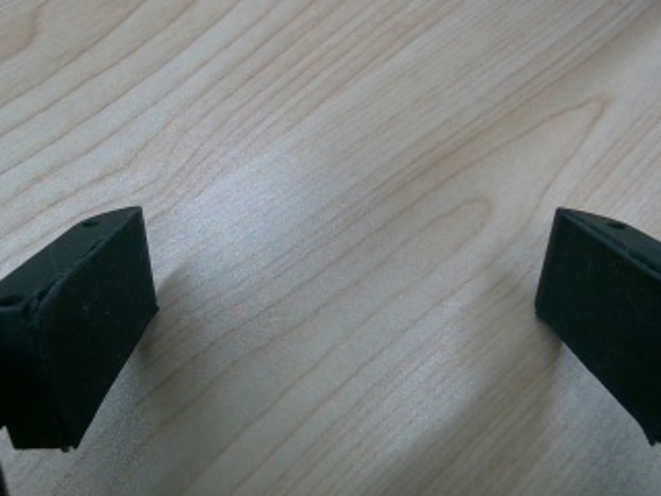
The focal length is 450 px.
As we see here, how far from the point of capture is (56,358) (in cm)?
5.4

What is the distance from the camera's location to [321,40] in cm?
12.9

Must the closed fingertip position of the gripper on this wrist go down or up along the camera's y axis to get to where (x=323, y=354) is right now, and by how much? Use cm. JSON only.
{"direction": "down", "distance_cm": 2.7}

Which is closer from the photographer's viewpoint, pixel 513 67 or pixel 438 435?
pixel 438 435

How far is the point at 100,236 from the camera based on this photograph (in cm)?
6.8

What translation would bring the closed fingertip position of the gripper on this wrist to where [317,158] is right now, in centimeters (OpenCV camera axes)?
(-0.5, -1.8, 0.6)

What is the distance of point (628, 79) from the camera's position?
12.7 centimetres

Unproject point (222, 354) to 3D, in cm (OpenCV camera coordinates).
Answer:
(-2.3, 2.2, 9.4)

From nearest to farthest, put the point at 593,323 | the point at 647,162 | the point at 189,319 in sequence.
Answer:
the point at 593,323 < the point at 189,319 < the point at 647,162

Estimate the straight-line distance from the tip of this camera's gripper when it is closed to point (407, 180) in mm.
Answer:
22

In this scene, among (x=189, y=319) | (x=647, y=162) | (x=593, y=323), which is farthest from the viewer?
(x=647, y=162)

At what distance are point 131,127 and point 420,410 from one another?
98mm

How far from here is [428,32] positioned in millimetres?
132

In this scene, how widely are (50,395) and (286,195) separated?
0.222ft

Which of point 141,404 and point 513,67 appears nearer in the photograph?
point 141,404

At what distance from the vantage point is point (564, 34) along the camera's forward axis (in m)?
0.133

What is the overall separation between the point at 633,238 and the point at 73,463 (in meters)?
0.108

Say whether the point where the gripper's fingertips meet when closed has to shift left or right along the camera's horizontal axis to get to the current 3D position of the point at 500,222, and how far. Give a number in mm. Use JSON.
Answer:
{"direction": "right", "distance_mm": 39}

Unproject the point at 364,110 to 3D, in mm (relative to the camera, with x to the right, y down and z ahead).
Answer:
(9, -37, 120)

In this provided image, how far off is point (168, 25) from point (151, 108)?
3.0 centimetres

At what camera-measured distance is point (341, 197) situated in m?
0.110

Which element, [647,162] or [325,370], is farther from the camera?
[647,162]

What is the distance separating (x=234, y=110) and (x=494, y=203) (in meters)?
0.071

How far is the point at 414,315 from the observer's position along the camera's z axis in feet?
0.325

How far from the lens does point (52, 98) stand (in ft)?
0.387

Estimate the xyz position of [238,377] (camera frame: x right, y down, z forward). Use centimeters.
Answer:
(-1.9, 2.7, 9.2)
